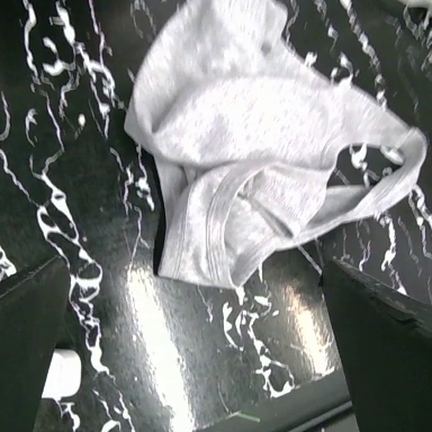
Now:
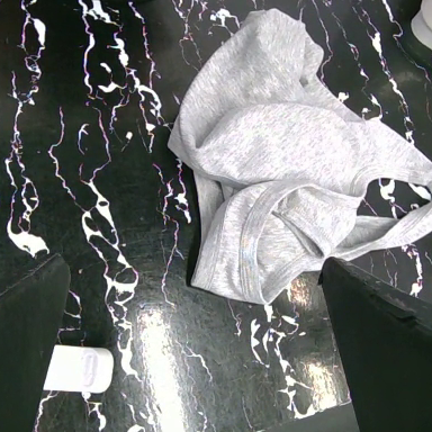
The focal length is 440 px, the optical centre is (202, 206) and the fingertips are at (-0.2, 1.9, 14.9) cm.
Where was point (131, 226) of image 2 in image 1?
[90, 219]
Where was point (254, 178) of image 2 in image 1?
[217, 160]
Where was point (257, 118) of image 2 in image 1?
[216, 96]
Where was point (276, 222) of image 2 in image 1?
[242, 204]
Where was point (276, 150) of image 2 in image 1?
[238, 128]
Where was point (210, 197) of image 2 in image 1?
[173, 181]
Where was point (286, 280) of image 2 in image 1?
[256, 262]
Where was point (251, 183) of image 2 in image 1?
[214, 166]
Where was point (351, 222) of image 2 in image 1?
[321, 197]
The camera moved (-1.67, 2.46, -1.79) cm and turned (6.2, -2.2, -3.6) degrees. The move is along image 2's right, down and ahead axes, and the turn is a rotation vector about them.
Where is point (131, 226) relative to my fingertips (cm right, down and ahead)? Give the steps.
Match in image 1: (90, 219)
Lens distortion: small
Corrected for the turn = (90, 219) rotated by (-6.2, 2.2, 3.6) degrees = (105, 260)
Disparity in y = 260 − 226 = 34 px
Pixels from centre = 260 − 206 = 54 px
Depth = (focal length × move down − pixels from centre × move ahead) / disparity = (440 × 2.46 − 54 × (-1.79)) / 34 = (1082.4 − (-96.66)) / 34 = 1179.06 / 34 = 34.7 cm
Right of the camera = (x − centre x) × depth / focal length = (131 − 202) × 34.7 / 440 = -5.6 cm
Down from the camera = (y − centre y) × depth / focal length = (226 − 206) × 34.7 / 440 = 1.6 cm
Offset = (right, down, depth) − fingertips = (-5.6, 1.6, 34.7) − (-0.2, 1.9, 14.9) = (-5.4, -0.3, 19.8) cm
Between the fingers? no
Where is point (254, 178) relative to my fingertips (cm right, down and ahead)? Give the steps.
Match in image 1: (217, 160)
Lens distortion: small
Corrected for the turn = (217, 160) rotated by (-6.2, 2.2, 3.6) degrees = (235, 209)
Disparity in y = 209 − 178 = 31 px
Pixels from centre = 209 − 206 = 3 px
Depth = (focal length × move down − pixels from centre × move ahead) / disparity = (440 × 2.46 − 3 × (-1.79)) / 31 = (1082.4 − (-5.37)) / 31 = 1087.77 / 31 = 35.1 cm
Right of the camera = (x − centre x) × depth / focal length = (254 − 202) × 35.1 / 440 = 4.1 cm
Down from the camera = (y − centre y) × depth / focal length = (178 − 206) × 35.1 / 440 = -2.2 cm
Offset = (right, down, depth) − fingertips = (4.1, -2.2, 35.1) − (-0.2, 1.9, 14.9) = (4.3, -4.1, 20.2) cm
Between the fingers? no
